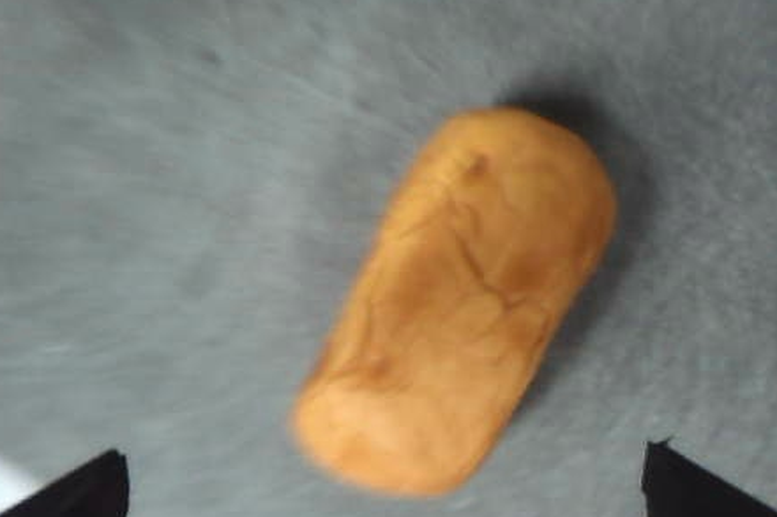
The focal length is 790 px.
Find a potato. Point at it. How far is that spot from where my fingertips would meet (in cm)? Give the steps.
Where the fingertips would meet: at (391, 474), depth ~ 12.3 cm
Potato: at (458, 304), depth ~ 16.1 cm
Ahead = object depth - fingertip depth = 16.1 - 12.3 = 3.8 cm
Right of the fingertips ~ 1.4 cm
Down from the fingertips ~ -2.5 cm
Total distance = sqrt(ahead**2 + right**2 + down**2) = sqrt(3.8**2 + 1.4**2 + (-2.5)**2) = 4.8 cm
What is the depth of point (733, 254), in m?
0.192
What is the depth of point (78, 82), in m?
0.240
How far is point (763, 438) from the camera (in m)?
0.193
